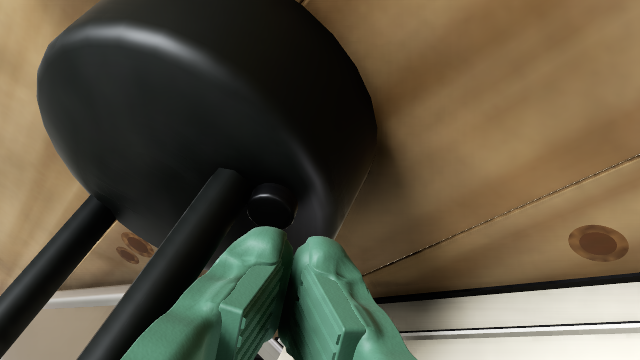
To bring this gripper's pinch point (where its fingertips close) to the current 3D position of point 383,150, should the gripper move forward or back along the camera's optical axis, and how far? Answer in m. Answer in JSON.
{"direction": "forward", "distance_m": 0.038}

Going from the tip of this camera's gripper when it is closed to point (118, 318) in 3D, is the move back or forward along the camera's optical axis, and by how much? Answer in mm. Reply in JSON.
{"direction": "back", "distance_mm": 35}

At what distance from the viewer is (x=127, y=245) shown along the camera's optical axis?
35.1 cm

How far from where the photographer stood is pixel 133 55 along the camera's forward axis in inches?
6.43

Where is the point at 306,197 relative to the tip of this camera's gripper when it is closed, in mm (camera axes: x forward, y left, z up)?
(3, -6, 24)

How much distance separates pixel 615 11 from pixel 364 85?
0.07m

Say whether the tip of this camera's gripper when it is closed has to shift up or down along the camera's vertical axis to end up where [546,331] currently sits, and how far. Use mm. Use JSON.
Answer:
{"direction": "down", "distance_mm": 23}

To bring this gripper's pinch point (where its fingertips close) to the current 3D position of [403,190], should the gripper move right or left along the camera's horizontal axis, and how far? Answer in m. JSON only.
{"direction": "right", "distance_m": 0.040}

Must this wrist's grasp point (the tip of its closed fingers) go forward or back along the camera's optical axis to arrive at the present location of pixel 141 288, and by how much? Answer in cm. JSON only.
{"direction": "back", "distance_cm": 3.0}

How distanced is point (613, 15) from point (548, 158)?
0.167 feet

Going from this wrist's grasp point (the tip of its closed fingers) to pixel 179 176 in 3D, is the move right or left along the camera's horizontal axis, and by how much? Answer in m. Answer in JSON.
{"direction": "left", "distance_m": 0.032}

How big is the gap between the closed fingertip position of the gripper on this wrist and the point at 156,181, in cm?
5.1

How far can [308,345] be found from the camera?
151mm

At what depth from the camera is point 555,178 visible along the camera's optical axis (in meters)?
0.19

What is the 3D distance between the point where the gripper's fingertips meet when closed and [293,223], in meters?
0.02

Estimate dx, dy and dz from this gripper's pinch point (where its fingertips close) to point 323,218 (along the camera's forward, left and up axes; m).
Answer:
(0.010, -0.011, 0.017)

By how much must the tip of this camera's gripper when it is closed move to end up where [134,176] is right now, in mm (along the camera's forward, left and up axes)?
(15, 48, 30)

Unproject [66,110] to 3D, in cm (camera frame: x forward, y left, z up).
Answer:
(18.6, 7.8, 2.1)

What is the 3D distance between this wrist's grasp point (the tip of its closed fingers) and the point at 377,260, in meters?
0.09

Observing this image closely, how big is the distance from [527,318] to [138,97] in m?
0.16
